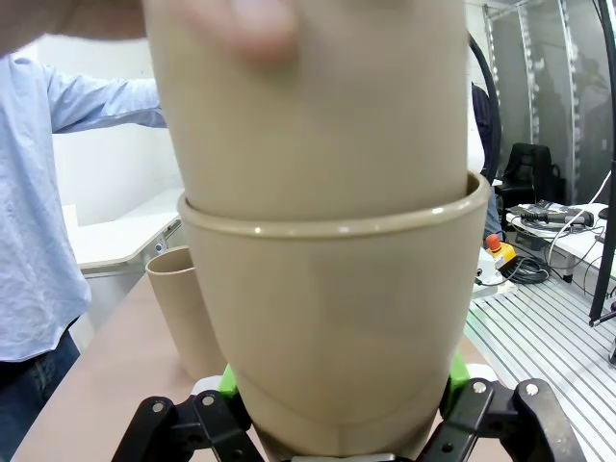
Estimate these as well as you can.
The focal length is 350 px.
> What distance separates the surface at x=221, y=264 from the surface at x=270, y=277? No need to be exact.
Just about 1 cm.
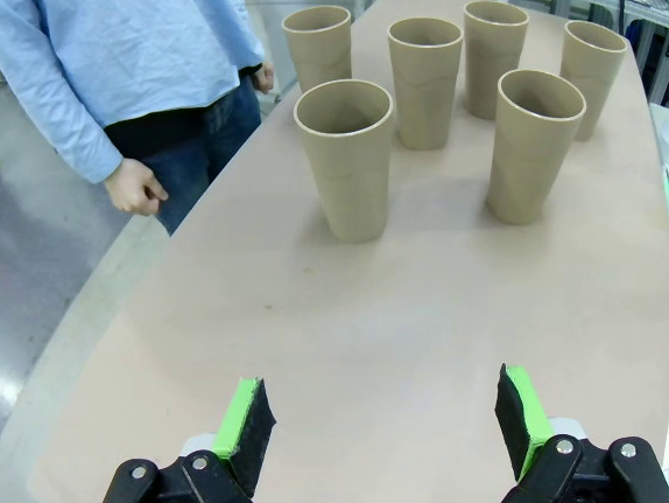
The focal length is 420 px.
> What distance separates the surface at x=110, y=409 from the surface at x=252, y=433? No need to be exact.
Just about 36 cm.
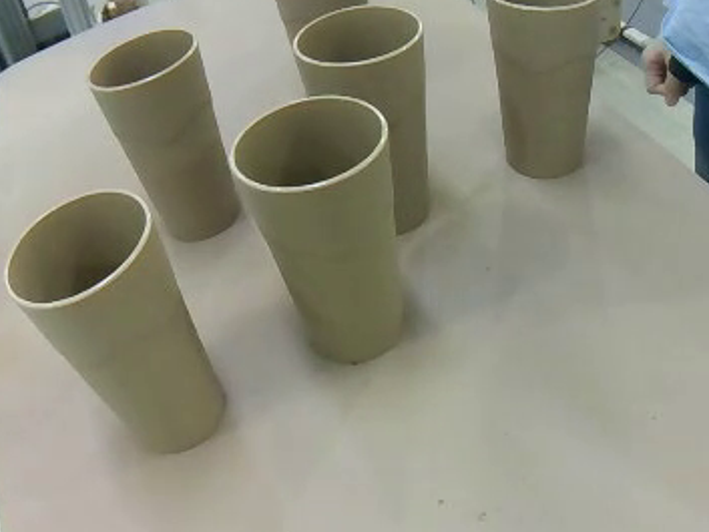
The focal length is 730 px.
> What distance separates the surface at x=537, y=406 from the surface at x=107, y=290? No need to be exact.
Just about 27 cm.
